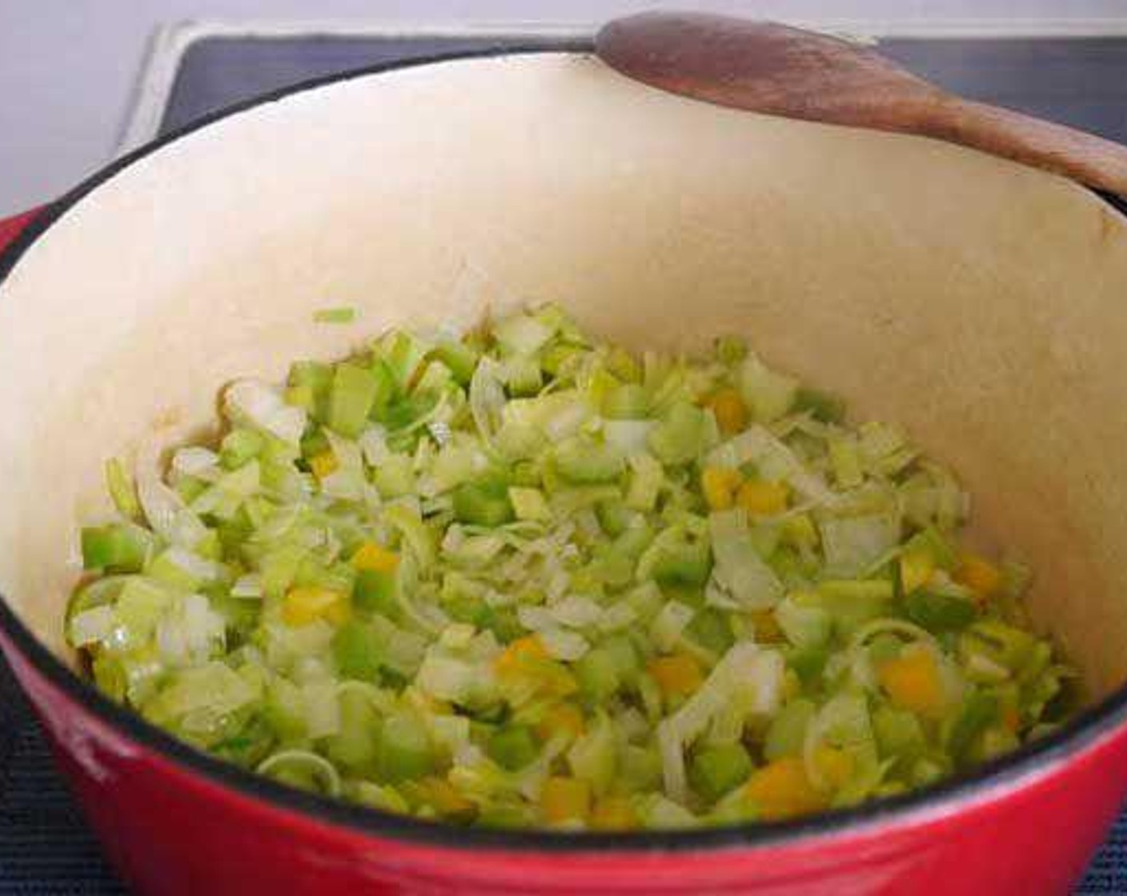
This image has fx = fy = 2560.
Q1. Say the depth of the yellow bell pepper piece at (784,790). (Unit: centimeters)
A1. Around 45.8 centimeters.

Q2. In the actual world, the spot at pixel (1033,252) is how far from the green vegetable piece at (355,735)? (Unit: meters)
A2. 0.170 meters

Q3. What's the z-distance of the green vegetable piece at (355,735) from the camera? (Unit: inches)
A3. 19.0 inches.

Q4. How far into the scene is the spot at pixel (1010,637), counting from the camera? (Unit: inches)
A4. Looks like 20.3 inches.

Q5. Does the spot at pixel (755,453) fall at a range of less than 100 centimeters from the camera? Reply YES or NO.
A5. YES

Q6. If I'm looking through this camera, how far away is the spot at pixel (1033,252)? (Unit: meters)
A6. About 0.525 meters.

